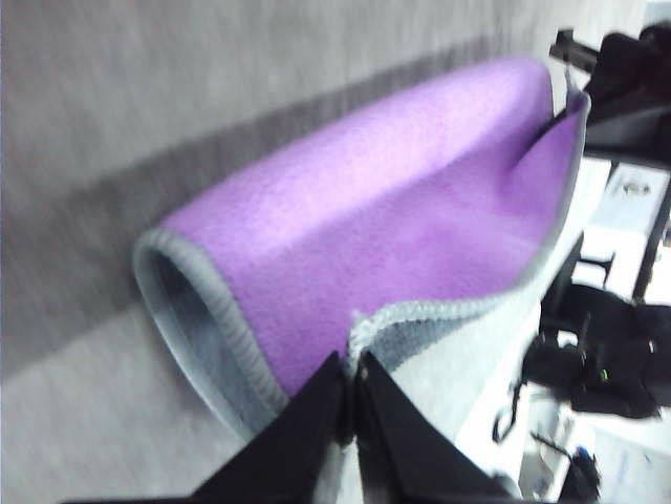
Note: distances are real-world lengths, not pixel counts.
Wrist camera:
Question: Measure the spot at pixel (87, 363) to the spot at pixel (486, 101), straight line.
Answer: 19.8 centimeters

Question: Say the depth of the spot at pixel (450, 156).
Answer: 21.3 centimeters

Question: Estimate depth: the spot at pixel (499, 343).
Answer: 47.8 centimeters

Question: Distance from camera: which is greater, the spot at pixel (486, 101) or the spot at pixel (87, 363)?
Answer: the spot at pixel (486, 101)

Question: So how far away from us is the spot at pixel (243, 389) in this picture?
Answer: 13.8 centimeters

